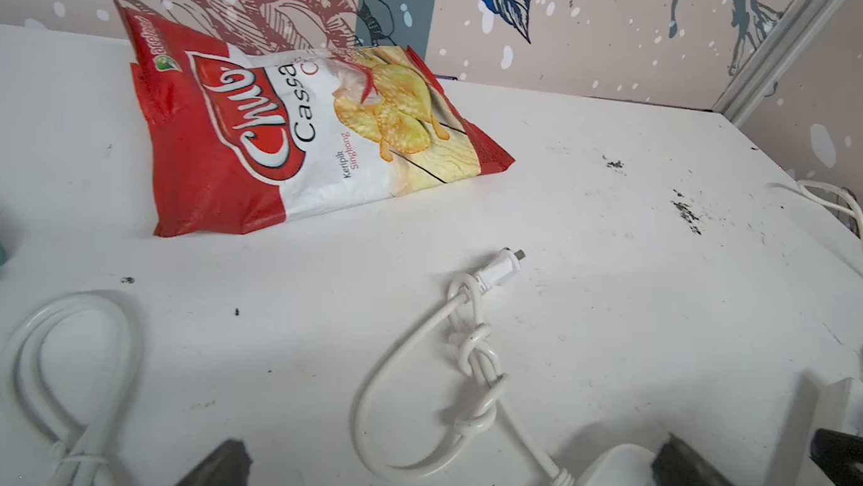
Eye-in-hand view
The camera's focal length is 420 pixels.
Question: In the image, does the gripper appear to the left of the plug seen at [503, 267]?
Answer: yes

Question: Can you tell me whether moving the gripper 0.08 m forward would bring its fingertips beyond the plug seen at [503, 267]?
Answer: no

